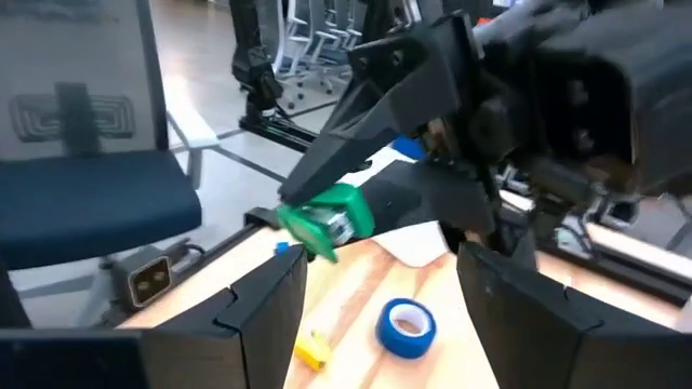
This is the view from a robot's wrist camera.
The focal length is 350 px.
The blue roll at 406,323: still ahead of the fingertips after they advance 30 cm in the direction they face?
no

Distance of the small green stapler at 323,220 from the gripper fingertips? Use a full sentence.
From the end effector fingertips to the small green stapler at 323,220 it is 2.5 cm.

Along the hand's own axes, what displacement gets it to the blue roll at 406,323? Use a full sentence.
The hand-frame displacement from the fingertips to the blue roll at 406,323 is 5.2 cm right, 20.8 cm down and 21.3 cm forward.

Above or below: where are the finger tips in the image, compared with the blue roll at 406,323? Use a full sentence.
The finger tips appear above the blue roll at 406,323 in the image.

